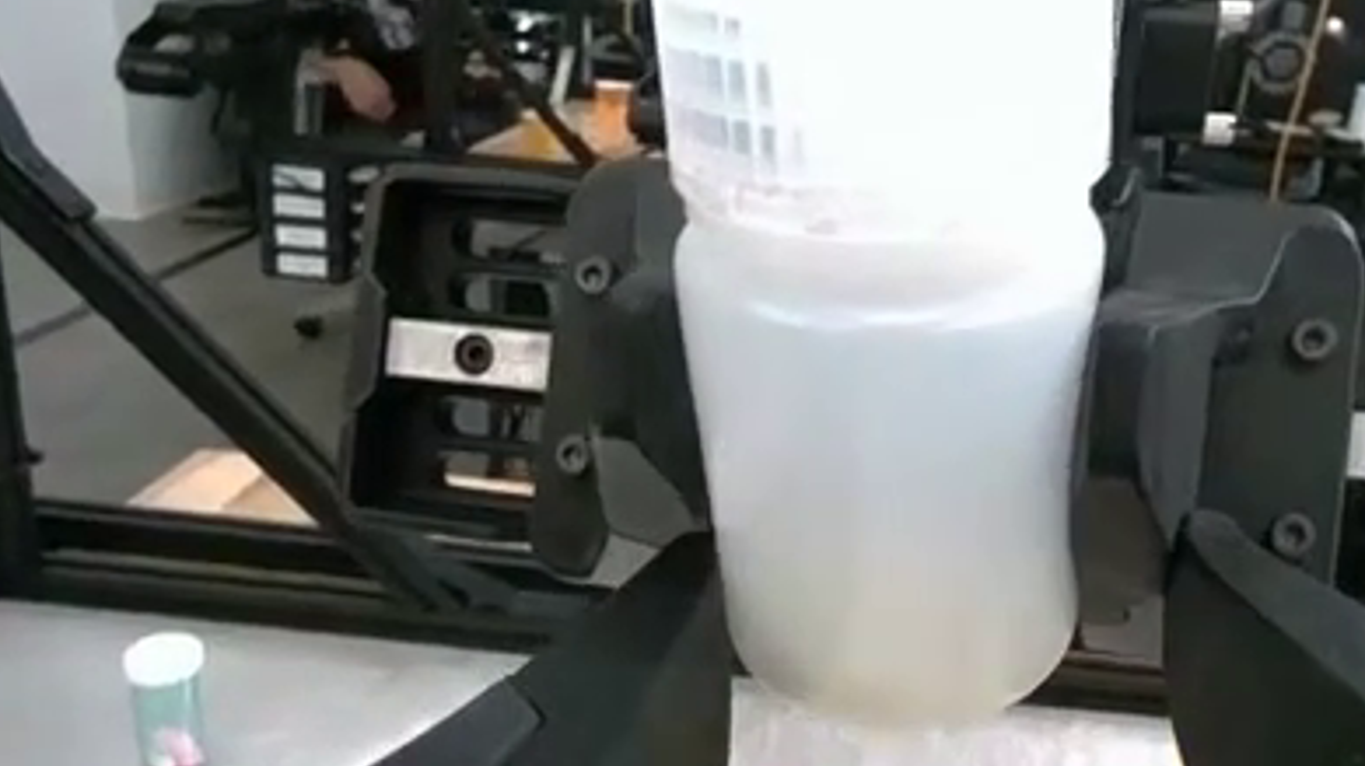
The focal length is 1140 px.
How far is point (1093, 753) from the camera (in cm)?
53.3
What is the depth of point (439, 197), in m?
0.18
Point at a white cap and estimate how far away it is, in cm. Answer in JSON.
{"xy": [883, 33], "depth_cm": 7.4}
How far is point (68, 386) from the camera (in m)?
2.47
